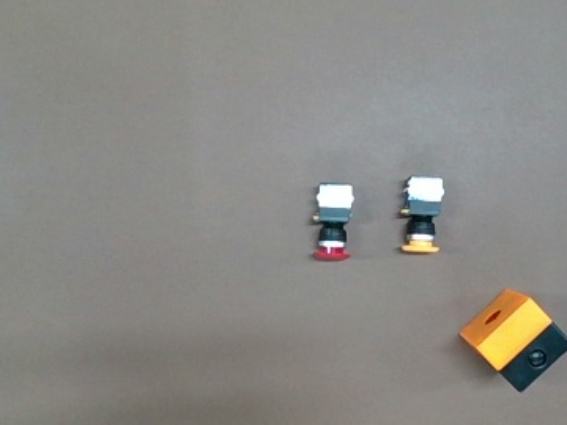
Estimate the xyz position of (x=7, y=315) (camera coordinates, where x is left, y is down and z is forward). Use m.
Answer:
(0.304, 0.115, 0.674)

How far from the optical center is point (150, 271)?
0.666 m

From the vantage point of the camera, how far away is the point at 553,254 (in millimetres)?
641

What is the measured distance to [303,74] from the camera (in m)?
0.655

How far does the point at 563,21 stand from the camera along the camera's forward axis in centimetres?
64.0

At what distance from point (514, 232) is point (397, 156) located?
0.490 ft

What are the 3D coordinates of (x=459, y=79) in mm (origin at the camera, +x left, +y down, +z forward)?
(-184, -138, 646)

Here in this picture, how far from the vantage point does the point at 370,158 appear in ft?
2.137

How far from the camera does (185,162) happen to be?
66.3 cm

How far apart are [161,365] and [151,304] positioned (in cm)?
6.9

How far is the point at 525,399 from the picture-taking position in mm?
644

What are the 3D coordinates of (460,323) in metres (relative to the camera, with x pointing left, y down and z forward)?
(-0.193, 0.121, 0.647)

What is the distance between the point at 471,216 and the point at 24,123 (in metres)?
0.487

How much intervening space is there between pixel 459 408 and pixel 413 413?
5.1 cm

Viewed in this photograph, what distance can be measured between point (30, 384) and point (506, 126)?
1.933 feet

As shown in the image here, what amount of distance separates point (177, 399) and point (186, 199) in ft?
0.725

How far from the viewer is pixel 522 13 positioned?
25.30 inches

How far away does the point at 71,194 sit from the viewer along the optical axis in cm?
67.0
